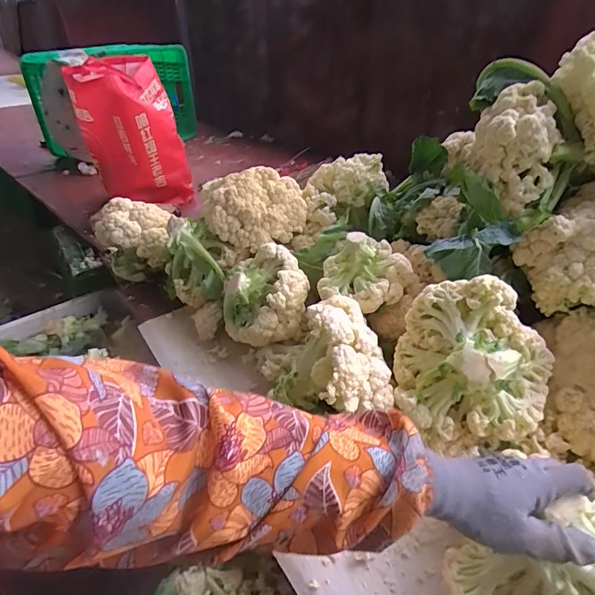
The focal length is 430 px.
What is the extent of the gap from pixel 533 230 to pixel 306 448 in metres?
0.475

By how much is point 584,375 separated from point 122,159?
1161mm

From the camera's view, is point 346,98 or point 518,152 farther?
point 346,98

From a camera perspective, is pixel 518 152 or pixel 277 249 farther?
pixel 277 249

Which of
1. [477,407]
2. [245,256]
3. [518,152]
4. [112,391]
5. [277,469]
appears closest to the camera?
[112,391]

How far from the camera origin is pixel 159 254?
868 millimetres

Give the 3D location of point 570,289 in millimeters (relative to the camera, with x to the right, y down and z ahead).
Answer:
(350, -10, 548)

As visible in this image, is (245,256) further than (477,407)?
Yes

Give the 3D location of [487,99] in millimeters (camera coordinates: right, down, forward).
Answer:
(301, -314, 678)

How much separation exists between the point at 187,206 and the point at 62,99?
522 mm

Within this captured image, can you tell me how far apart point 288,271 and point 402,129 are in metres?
1.169

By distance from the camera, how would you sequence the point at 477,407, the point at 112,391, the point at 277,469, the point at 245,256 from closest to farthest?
the point at 112,391, the point at 277,469, the point at 477,407, the point at 245,256

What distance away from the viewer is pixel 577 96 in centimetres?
60.9

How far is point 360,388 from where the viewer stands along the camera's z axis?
512 mm

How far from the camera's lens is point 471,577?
405 mm

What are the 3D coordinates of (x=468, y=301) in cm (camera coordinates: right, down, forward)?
(21.3, 0.6, 53.1)

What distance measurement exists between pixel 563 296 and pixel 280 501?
0.464 meters

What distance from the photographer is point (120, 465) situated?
23.9cm

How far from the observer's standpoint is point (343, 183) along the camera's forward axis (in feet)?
2.655

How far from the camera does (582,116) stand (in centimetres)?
60.5

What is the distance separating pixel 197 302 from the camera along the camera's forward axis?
2.601 feet

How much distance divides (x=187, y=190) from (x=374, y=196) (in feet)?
2.180

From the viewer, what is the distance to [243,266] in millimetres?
735
